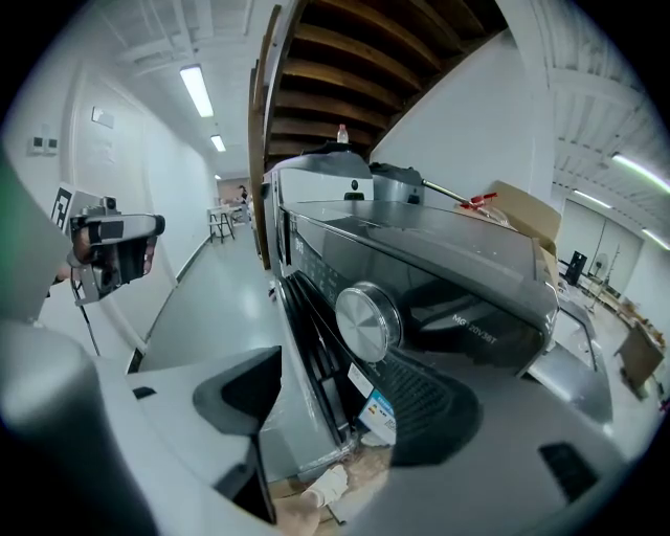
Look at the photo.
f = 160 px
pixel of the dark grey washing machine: column 441, row 262
